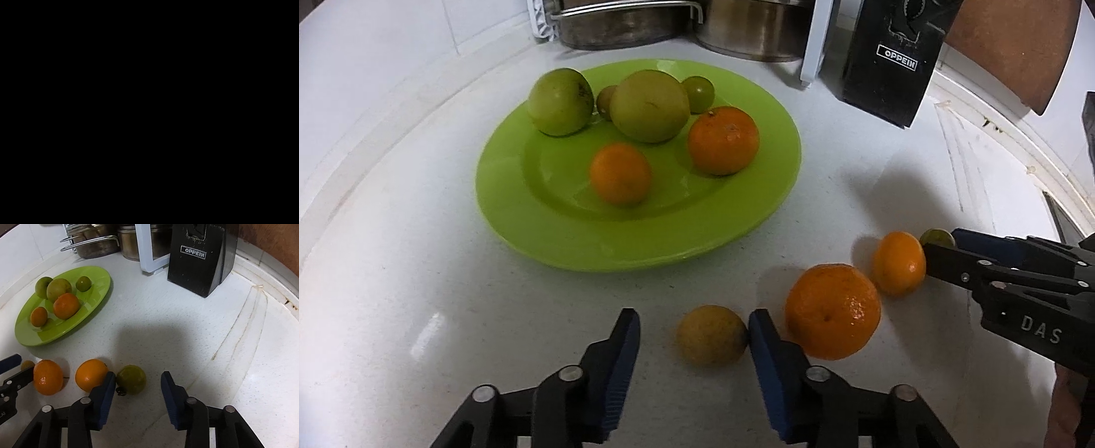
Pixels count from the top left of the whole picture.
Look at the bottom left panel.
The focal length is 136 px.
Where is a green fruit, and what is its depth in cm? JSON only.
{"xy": [131, 379], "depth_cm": 11.3}
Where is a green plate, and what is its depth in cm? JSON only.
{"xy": [101, 290], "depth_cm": 20.3}
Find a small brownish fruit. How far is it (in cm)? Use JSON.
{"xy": [27, 364], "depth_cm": 13.5}
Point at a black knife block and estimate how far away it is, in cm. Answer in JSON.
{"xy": [201, 248], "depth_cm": 14.5}
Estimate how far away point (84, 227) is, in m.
0.252
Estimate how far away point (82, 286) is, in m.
0.218
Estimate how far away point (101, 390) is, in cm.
8.8
